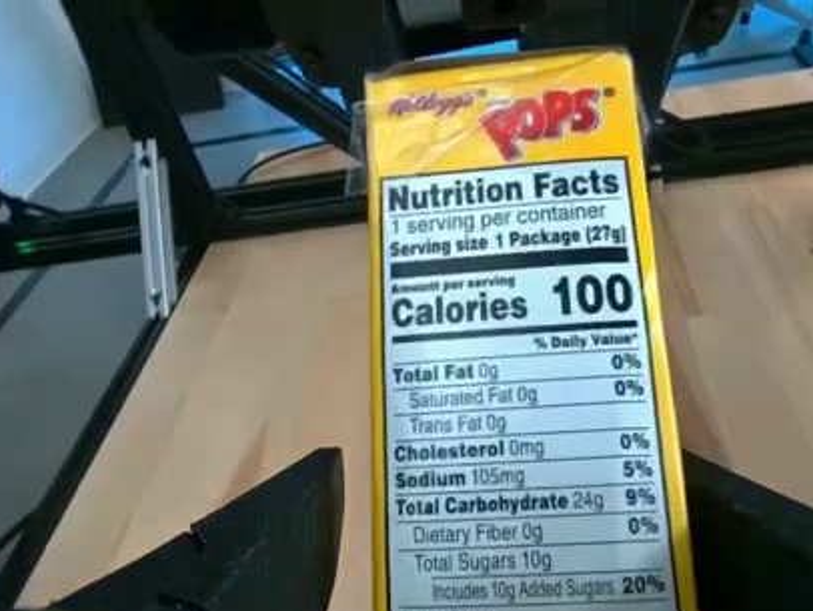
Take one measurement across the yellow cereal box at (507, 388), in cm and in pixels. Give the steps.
True size ≈ 3.9 cm
Edge pixels: (373, 393), (669, 383)
Size in the image = √((669 - 373)² + (393 - 383)²) = 296 px
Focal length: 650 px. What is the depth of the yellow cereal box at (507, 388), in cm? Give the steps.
Distance from the camera = focal length · true size / size in the image = 650 · 3.9 / 296 = 8.6 cm
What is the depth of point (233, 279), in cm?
57.6
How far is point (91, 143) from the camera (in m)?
3.367
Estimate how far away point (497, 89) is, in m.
0.098
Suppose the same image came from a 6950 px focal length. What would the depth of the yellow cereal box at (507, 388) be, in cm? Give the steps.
Distance from the camera = focal length · true size / size in the image = 6950 · 3.9 / 296 = 91.6 cm
